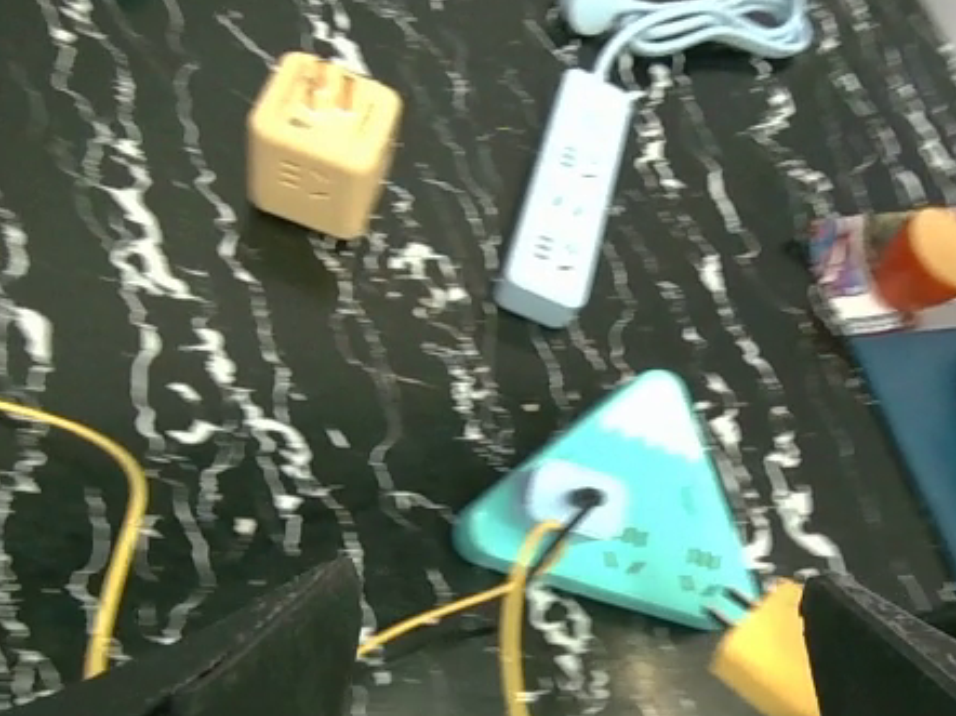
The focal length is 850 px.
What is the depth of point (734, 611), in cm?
41.9
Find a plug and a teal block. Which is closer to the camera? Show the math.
Plug: at (768, 650), depth ≈ 28.2 cm
Teal block: at (617, 520), depth ≈ 35.8 cm
Comparison: 28.2 < 35.8
Answer: plug
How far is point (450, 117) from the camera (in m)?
0.498
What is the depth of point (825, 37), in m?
0.696
